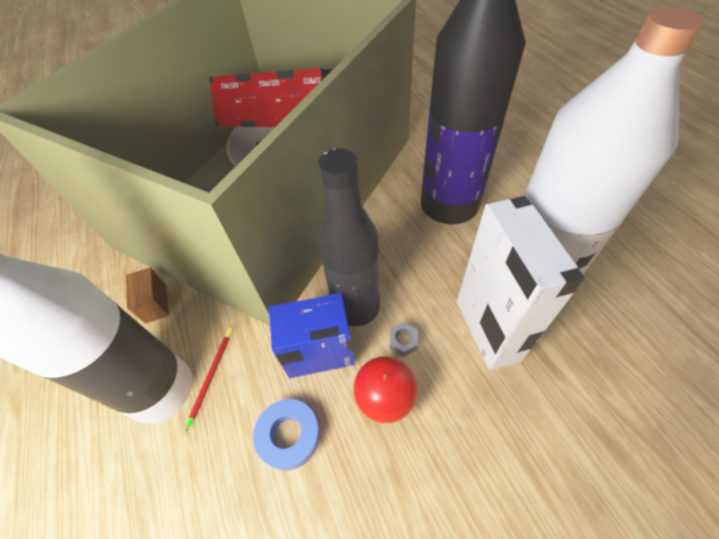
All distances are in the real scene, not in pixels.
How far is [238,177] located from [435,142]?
0.26 metres

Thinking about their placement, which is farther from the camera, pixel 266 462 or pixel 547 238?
pixel 266 462

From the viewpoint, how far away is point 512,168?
619mm

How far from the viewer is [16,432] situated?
429 mm

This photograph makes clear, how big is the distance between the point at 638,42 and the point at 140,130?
1.853ft

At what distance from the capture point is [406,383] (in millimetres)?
379

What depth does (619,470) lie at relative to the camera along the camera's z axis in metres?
0.38

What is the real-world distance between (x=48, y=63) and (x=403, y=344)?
106.3 cm

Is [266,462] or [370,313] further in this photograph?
[370,313]

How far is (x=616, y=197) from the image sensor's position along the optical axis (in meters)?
0.31

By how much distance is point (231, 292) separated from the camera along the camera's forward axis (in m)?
0.45

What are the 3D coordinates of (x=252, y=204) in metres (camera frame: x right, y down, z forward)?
(-0.095, -0.058, 0.348)

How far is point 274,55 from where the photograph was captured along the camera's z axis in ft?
2.16

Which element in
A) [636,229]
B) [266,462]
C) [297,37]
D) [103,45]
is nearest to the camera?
[266,462]

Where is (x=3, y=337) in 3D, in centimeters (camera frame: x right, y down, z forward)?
(-24.0, 4.6, 26.2)

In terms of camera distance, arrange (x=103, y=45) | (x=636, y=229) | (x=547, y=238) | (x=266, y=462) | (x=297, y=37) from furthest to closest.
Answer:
(x=297, y=37)
(x=636, y=229)
(x=103, y=45)
(x=266, y=462)
(x=547, y=238)

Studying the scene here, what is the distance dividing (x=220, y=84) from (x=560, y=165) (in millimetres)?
490

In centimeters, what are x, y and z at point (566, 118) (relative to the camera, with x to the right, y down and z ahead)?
(16.0, -11.7, 30.2)

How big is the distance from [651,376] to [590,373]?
0.204ft

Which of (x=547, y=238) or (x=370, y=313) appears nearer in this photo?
(x=547, y=238)

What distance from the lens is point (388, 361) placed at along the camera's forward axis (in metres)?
0.39

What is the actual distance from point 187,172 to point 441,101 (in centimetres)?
43.0

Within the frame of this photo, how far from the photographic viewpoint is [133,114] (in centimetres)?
52.2
